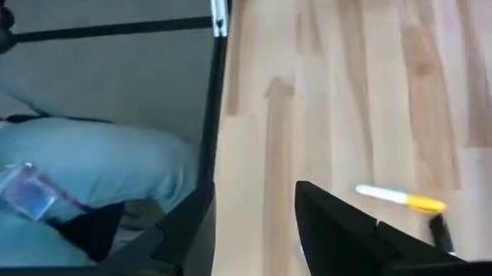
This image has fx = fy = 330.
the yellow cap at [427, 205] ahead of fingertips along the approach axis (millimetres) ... 191
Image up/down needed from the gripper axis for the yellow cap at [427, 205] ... down
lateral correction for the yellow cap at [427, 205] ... right
